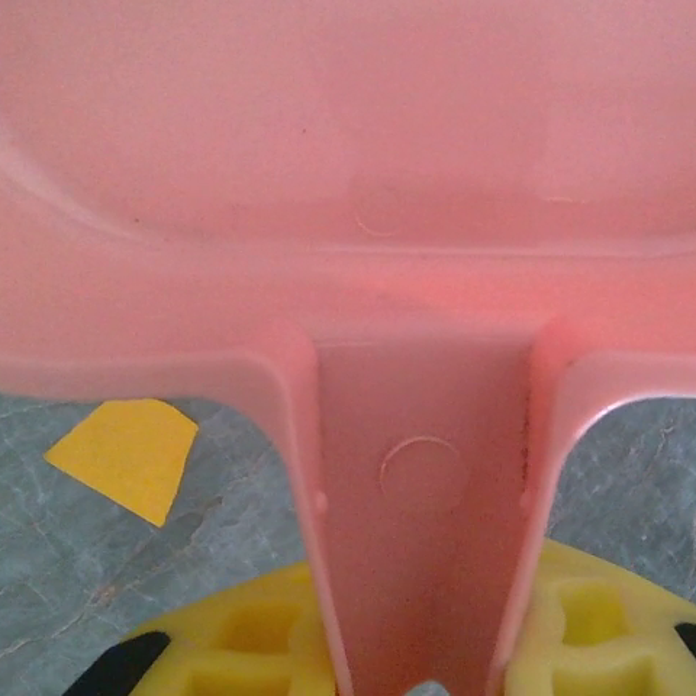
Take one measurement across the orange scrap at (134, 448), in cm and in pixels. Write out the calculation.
Physical size ≈ 5.7 cm
Edge pixels: (84, 419), (182, 476)
Size in pixels = √((182 − 84)² + (476 − 419)²) = 113 px
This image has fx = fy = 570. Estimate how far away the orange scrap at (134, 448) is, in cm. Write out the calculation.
Distance = focal length × physical size / size in pixels = 570 × 5.7 / 113 = 28.8 cm
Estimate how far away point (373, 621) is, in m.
0.07
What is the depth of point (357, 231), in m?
0.07
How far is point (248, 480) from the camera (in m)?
0.32
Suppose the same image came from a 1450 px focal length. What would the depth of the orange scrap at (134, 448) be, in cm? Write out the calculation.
Distance = focal length × physical size / size in pixels = 1450 × 5.7 / 113 = 73.1 cm
